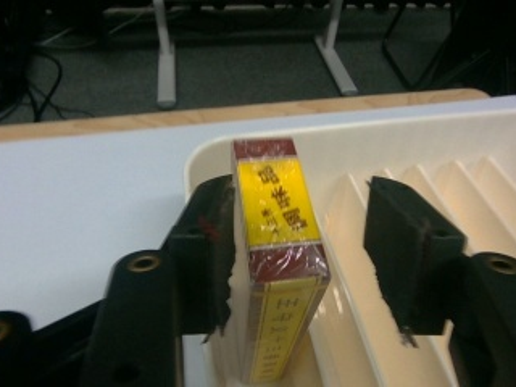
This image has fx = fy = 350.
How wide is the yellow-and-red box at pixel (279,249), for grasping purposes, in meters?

about 0.022 m

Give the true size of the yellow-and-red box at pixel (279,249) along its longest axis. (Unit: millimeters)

about 84 mm

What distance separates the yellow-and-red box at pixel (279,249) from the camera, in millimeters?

about 102 mm

